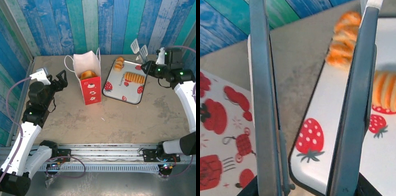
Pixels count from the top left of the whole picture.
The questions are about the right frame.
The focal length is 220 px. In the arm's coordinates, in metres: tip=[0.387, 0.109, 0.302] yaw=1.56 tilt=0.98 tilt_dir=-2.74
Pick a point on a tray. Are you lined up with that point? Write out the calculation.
Tray: pixel (395, 165)
Spot straight below the gripper: (308, 182)
Error right in the image: about -0.013 m, after correcting for the viewing angle (in raw pixels, the point is right of the landing spot)
Error up in the image: about 0.038 m
Image right, in the arm's axes = (cos(yaw), sin(yaw)) = (cos(1.56), sin(1.56)) = (0.011, 1.000)
Image up, in the arm's axes = (-sin(yaw), cos(yaw)) = (-1.000, 0.011)
Move = error right * image right + error up * image up = -0.013 * (0.011, 1.000) + 0.038 * (-1.000, 0.011) = (-0.038, -0.013) m
Goal = tip + move = (0.387, 0.109) + (-0.038, -0.013) = (0.349, 0.096) m
Distance to move = sqrt((-0.038)^2 + (-0.013)^2) = 0.040 m
Lined up (within 0.02 m)? 0.040 >= 0.02, so no
